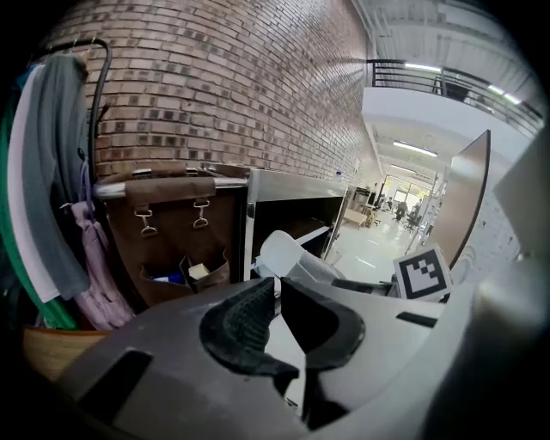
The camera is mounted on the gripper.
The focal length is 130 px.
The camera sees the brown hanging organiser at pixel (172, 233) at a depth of 227 millimetres.
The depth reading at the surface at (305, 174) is 1314 millimetres.
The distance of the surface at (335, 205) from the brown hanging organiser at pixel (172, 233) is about 932 millimetres.
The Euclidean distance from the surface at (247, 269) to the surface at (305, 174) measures 1188 millimetres.
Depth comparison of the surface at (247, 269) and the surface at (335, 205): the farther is the surface at (335, 205).
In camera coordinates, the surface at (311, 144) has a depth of 1204 millimetres.
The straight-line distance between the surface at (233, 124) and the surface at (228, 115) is 58 millimetres.
